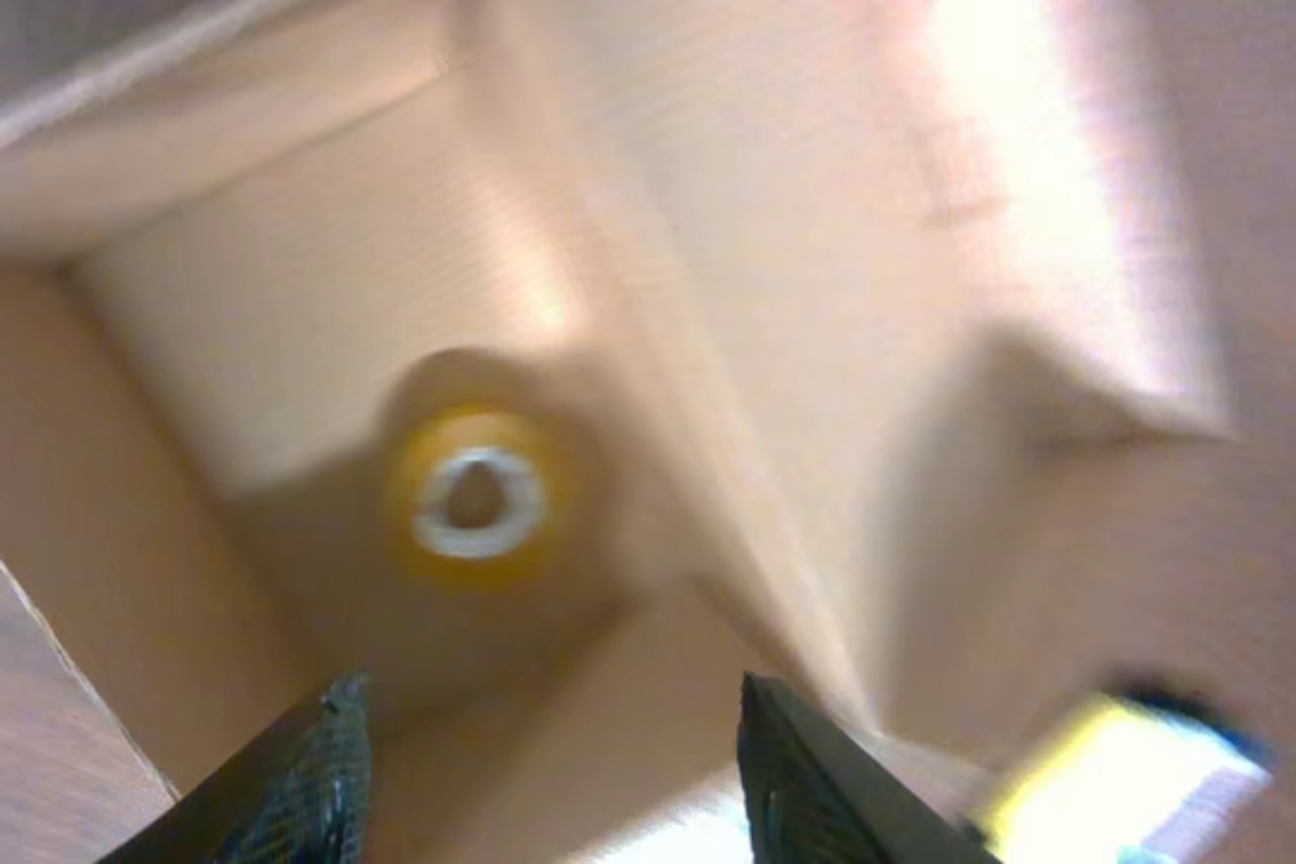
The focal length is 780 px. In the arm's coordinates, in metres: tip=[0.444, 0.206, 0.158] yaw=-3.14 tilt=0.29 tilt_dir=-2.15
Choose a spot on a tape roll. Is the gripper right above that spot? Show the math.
Tape roll: at (476, 476)
Spot straight below the gripper: (480, 449)
Gap right in the image ≈ -0.001 m
Gap up in the image ≈ -0.011 m
Image right, in the arm's axes = (cos(yaw), sin(yaw)) = (cos(-3.14), sin(-3.14)) = (-1.000, -0.002)
Image up, in the arm's axes = (-sin(yaw), cos(yaw)) = (0.002, -1.000)
Move = gap right * image right + gap up * image up = -0.001 * (-1.000, -0.002) + (-0.011) * (0.002, -1.000) = (0.001, 0.011) m
Goal = tip + move = (0.444, 0.206) + (0.001, 0.011) = (0.445, 0.217) m
Length of the move = sqrt(0.001^2 + 0.011^2) = 0.011 m
Lined up (within 0.02 m)? 0.011 < 0.02, so yes
